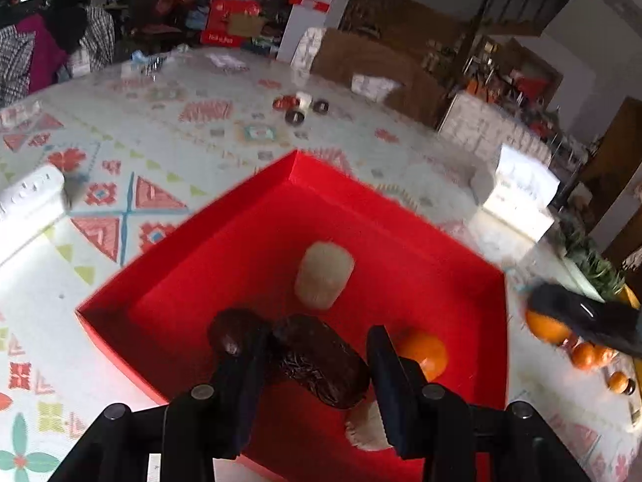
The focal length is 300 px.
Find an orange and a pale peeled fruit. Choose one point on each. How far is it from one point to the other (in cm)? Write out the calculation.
Orange: at (544, 329), depth ≈ 13.9 cm
Pale peeled fruit: at (323, 277), depth ≈ 18.2 cm
Difference in the image plane ≈ 13.4 cm
Depth difference = 18.2 − 13.9 = 4.3 cm
Distance = √(difference in the image plane² + depth difference²) = √(13.4² + 4.3²) = 14.1 cm
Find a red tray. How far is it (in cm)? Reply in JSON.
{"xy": [201, 262], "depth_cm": 19.5}
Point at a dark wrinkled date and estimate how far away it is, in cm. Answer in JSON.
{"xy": [320, 363], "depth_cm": 10.5}
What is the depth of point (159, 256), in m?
0.162
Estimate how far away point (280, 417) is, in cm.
14.4
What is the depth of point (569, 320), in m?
0.119
